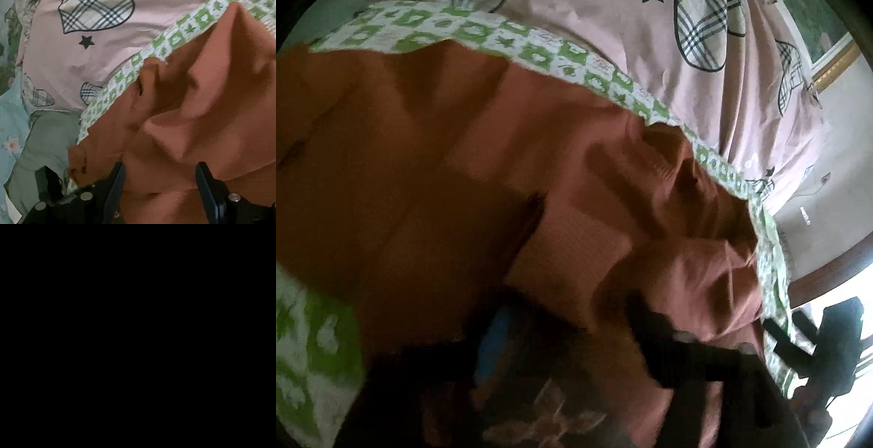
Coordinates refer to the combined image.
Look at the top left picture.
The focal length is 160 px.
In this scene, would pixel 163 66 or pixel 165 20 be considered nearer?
pixel 163 66

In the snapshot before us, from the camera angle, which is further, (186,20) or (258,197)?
(186,20)

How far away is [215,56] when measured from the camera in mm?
165

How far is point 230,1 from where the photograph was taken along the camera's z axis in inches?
8.67

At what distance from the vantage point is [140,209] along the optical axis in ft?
0.731

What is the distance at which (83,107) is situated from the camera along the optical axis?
2.147ft

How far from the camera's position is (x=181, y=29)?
31.9cm

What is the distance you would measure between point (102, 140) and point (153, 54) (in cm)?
24.9

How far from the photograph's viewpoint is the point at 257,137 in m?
0.119

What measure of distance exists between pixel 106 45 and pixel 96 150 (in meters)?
0.288

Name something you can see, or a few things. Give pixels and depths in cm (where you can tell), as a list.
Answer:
- grey-green garment (47, 140): 62.7 cm
- sweater (228, 121)

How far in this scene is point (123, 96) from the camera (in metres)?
0.391

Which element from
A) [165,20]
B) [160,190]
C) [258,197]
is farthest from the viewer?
[165,20]

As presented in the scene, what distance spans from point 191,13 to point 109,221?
378 mm

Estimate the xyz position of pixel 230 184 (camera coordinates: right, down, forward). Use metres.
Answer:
(0.090, 0.071, 0.130)

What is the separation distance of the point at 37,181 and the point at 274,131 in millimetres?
365

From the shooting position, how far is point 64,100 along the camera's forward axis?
24.60 inches

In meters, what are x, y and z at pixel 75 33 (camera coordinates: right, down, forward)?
(-0.174, -0.214, 0.387)
